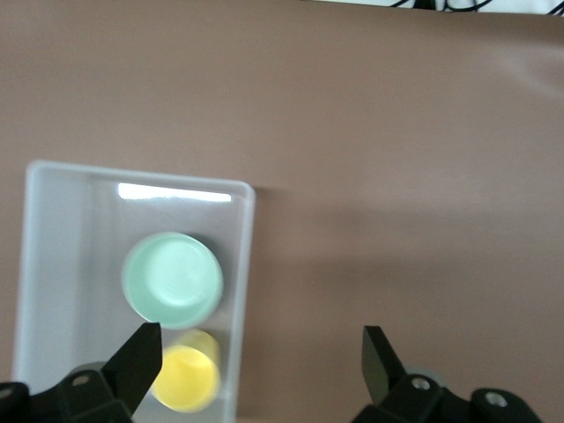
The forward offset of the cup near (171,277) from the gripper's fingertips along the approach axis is 309 millimeters.
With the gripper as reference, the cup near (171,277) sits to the left.
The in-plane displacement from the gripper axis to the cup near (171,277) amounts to 149 millimeters left and 52 millimeters down.
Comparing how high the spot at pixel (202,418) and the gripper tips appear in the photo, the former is lower.
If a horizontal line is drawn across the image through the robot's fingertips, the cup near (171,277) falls above it.
